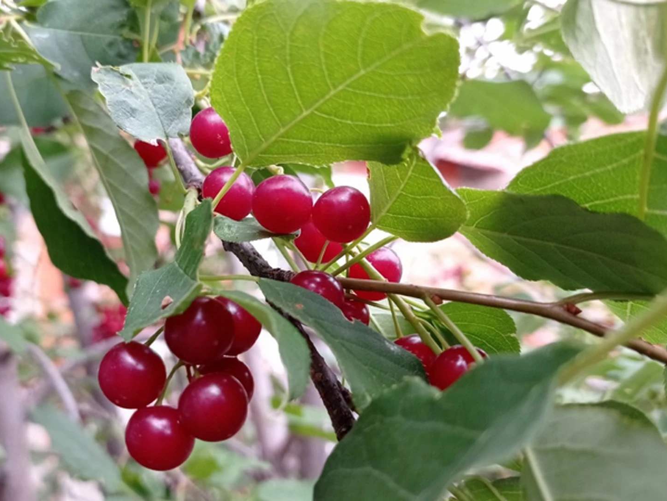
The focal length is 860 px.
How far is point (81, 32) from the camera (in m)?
0.18
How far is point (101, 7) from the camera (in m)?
0.18
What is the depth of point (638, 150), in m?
0.12
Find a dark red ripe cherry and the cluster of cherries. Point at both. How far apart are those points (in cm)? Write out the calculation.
Dark red ripe cherry: pixel (158, 438), depth ~ 13.4 cm
Cluster of cherries: pixel (203, 390), depth ~ 12.8 cm
Gap in the image plane ~ 1.1 cm
Depth gap = 13.4 - 12.8 = 0.6 cm
Total distance = sqrt(gap in the image plane**2 + depth gap**2) = sqrt(1.1**2 + 0.6**2) = 1.3 cm
